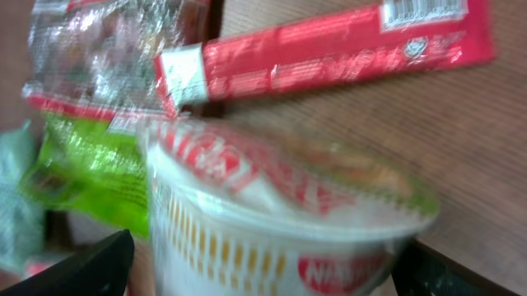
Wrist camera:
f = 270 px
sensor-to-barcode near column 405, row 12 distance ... 11.0 cm
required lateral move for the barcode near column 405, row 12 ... Right
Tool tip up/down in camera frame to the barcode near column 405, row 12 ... Up
